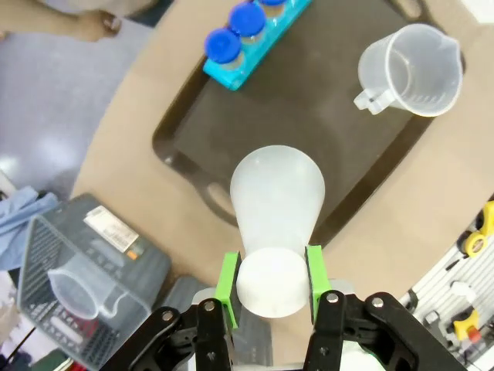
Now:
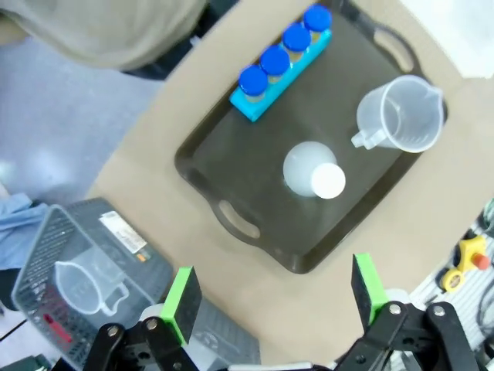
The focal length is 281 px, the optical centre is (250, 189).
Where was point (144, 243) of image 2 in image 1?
[136, 236]
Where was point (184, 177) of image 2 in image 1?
[165, 161]
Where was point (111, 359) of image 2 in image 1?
on the gripper
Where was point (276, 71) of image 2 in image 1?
[250, 31]
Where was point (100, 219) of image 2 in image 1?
[85, 220]
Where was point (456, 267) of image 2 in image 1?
[479, 230]
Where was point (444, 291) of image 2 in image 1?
[466, 256]
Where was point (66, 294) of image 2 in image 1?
[64, 302]
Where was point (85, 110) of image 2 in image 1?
[77, 93]
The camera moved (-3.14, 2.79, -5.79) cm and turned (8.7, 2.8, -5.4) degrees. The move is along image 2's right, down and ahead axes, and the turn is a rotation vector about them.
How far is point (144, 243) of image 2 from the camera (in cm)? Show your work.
In image 1: (136, 236)
Lens distortion: too large to triangulate
Depth by eye ≈ 46.5 cm
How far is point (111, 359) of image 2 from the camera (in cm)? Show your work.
In image 1: it moves with the camera, so can't triangulate
Depth by eye ≈ 7.9 cm
